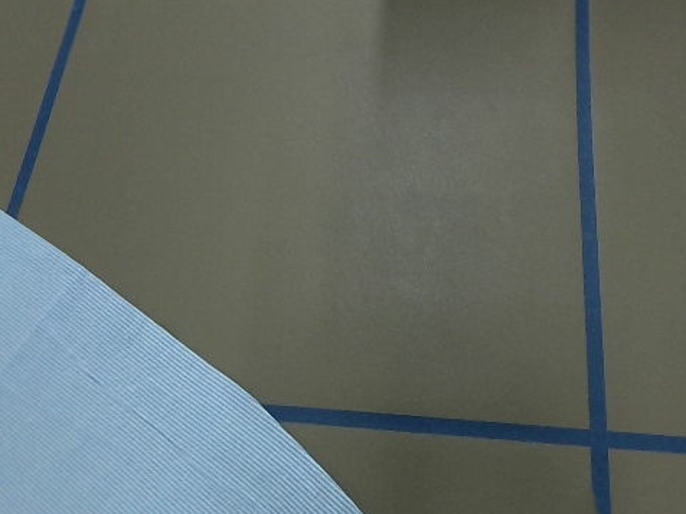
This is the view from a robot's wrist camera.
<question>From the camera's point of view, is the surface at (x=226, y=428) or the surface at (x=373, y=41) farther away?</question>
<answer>The surface at (x=373, y=41).</answer>
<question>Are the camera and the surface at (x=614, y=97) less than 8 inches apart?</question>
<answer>No.</answer>
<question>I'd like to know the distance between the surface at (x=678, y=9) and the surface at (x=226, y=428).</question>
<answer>18 inches.</answer>
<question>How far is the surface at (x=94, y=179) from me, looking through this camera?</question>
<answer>19 inches.</answer>
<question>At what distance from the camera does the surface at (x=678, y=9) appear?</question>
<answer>20 inches.</answer>
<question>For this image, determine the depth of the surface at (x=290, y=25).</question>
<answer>21 inches.</answer>
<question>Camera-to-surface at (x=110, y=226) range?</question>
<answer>18 inches.</answer>
